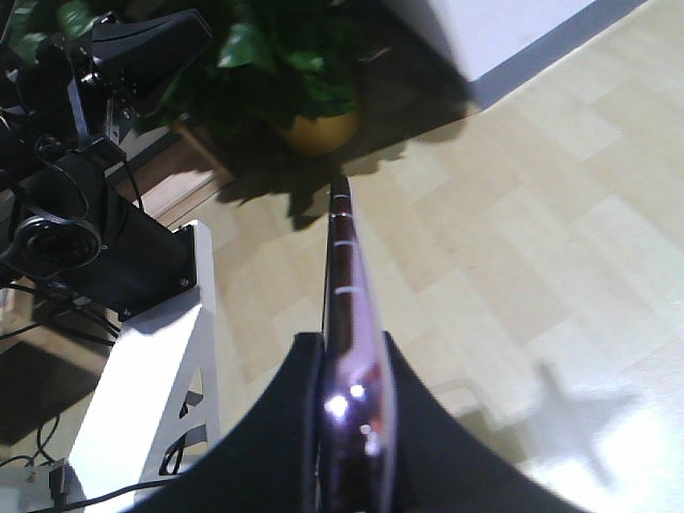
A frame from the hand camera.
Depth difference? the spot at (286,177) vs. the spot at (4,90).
Looks like 4.6ft.
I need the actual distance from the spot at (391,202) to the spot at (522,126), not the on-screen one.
Roughly 1.3ft in a straight line.
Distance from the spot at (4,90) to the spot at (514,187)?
approx 3.8ft
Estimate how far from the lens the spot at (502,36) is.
About 4.6ft.
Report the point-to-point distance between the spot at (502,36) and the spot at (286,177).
Straight line: 2.5ft.
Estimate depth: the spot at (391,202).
4.8ft from the camera.
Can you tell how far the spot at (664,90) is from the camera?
Depth: 4.1ft.
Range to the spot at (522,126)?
Looks like 4.5ft.
